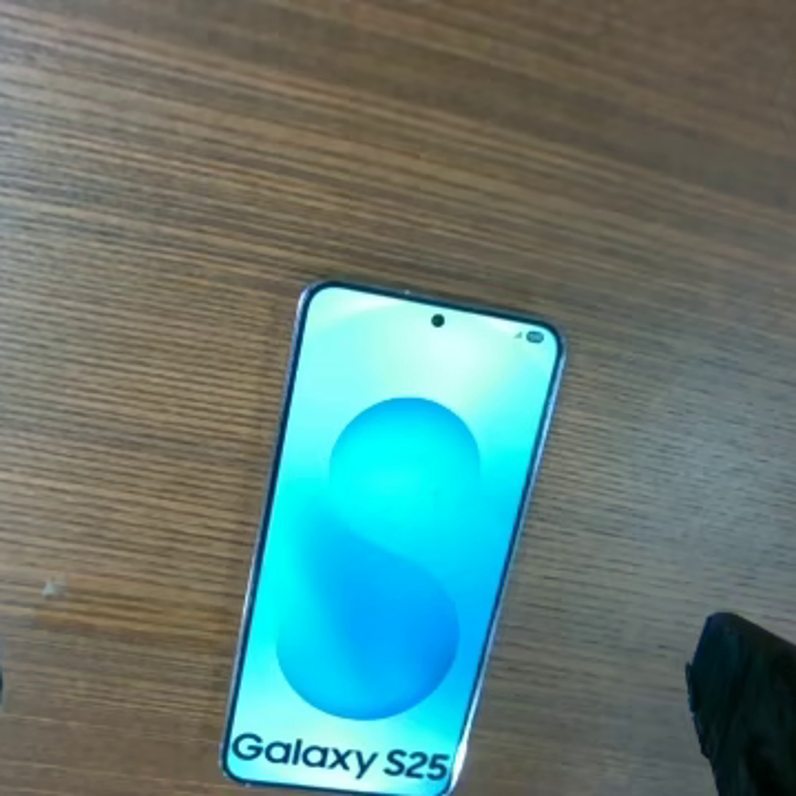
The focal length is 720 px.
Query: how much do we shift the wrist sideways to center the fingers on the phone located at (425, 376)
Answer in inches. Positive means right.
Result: 0.8
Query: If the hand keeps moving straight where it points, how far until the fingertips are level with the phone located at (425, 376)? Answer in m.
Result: 0.100
